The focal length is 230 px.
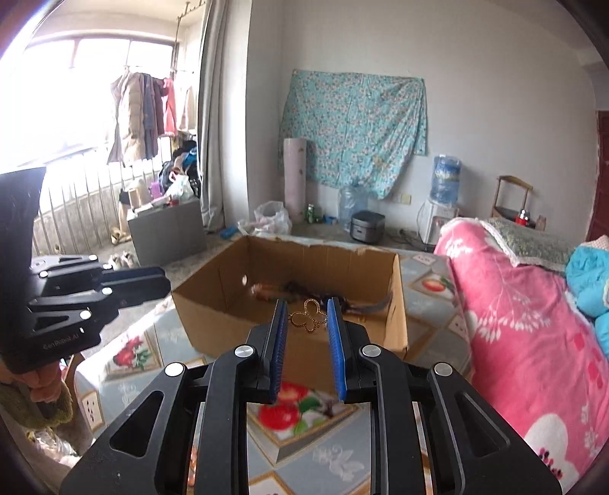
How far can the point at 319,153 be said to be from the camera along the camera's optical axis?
79.51 inches

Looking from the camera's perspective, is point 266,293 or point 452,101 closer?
point 266,293

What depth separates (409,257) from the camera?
2.003 feet

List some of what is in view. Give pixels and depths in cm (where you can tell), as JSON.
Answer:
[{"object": "open cardboard box", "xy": [213, 316], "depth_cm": 24.9}, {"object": "pink blanket", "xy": [514, 324]}, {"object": "larger gold butterfly charm", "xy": [309, 322]}]

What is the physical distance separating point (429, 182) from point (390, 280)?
1.80 metres

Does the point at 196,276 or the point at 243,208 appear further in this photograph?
the point at 243,208

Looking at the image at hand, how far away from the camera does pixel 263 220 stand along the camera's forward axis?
5.782 feet

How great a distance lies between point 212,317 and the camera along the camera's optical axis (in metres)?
0.25

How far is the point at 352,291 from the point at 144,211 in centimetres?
145.3

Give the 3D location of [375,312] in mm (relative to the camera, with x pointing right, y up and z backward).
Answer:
(108, -104, -375)

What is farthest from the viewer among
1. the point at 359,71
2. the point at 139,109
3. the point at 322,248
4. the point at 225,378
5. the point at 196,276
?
the point at 359,71

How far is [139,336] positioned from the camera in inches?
12.48

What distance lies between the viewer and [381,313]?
0.37m

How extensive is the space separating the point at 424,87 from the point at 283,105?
4.283 ft

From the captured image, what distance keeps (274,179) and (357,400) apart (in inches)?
87.93

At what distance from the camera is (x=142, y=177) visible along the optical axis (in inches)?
78.04

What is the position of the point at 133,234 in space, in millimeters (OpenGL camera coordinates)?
(-1141, 102, -1171)

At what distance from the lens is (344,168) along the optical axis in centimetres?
201.5
